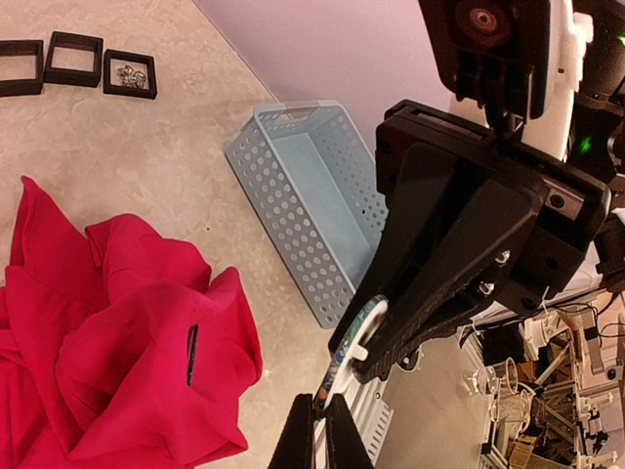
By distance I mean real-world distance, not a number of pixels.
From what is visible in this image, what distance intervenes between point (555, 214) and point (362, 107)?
502mm

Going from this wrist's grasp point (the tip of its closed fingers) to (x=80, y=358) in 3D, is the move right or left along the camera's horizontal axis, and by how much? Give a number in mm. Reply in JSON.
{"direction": "left", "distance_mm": 132}

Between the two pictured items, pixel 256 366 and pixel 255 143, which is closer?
pixel 256 366

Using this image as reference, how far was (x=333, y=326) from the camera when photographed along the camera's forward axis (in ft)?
1.386

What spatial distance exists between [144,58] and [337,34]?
0.315 metres

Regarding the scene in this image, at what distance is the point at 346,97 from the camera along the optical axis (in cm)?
56.3

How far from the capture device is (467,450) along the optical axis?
0.578 m

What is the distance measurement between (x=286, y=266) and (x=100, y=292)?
0.236 m

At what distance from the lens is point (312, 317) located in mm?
434

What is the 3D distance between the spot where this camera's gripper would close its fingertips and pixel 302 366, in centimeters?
31.8

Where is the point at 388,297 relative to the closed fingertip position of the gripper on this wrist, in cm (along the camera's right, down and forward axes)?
(2.4, -3.2, 1.3)

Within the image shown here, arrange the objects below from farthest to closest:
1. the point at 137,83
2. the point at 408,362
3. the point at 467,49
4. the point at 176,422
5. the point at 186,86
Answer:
1. the point at 408,362
2. the point at 186,86
3. the point at 137,83
4. the point at 176,422
5. the point at 467,49

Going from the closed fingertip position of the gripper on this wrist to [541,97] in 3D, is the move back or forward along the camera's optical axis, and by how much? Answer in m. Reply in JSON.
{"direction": "back", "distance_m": 0.023}

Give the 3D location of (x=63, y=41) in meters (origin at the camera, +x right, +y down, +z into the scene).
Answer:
(-0.293, -0.225, 0.285)

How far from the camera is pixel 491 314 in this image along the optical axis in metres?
0.665

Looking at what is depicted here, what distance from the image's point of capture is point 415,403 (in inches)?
20.28

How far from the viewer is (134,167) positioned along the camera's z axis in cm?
32.9

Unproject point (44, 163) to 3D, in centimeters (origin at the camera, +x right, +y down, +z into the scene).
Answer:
(-25.7, -6.6, 25.4)

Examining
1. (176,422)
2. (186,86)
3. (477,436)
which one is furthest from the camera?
(477,436)

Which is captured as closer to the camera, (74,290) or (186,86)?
(74,290)

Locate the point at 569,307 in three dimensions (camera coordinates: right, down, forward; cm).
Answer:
(53.5, 15.5, 55.5)

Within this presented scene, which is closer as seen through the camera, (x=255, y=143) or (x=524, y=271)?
(x=524, y=271)

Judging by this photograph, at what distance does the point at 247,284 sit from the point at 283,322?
0.064 m

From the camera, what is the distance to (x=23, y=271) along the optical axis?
7.74 inches

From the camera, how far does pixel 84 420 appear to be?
0.592 ft

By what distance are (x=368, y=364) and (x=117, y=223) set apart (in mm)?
243

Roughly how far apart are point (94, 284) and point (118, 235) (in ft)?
0.208
